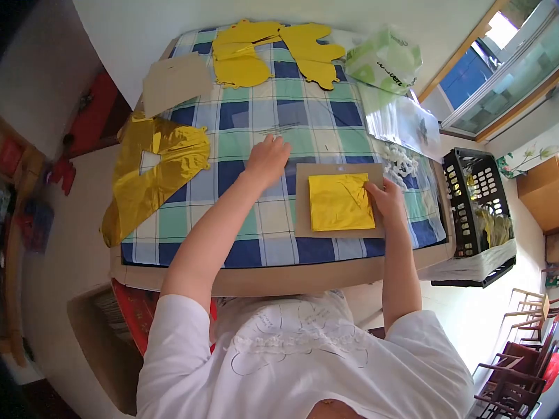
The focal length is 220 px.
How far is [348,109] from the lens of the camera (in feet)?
1.699

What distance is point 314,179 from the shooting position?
0.444m

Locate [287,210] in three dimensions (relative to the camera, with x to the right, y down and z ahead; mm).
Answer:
(17, 1, 445)

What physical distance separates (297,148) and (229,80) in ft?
0.970

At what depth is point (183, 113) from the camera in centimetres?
49.2

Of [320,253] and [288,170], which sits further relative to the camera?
[288,170]

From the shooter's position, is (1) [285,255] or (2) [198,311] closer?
(2) [198,311]

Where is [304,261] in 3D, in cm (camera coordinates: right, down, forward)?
(4.9, 10.3, 41.8)

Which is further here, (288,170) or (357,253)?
(288,170)

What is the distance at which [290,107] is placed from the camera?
1.682 feet

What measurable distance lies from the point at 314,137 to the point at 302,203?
173 mm

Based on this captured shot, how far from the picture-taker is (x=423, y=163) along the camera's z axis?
511 millimetres

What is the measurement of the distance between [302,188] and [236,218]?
0.558 ft

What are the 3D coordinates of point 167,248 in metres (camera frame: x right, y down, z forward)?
(-0.239, 0.082, 0.405)

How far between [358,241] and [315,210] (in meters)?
0.116

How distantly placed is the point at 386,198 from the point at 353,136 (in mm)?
202

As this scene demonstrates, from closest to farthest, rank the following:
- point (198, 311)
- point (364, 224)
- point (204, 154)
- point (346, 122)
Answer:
point (198, 311)
point (364, 224)
point (204, 154)
point (346, 122)

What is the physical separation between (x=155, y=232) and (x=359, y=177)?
1.521 ft

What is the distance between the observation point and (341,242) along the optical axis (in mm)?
429

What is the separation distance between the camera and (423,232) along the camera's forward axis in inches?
17.98

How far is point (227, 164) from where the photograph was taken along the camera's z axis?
464 mm

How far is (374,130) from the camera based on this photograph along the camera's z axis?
493 mm

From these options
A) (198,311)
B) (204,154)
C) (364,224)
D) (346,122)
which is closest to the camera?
(198,311)
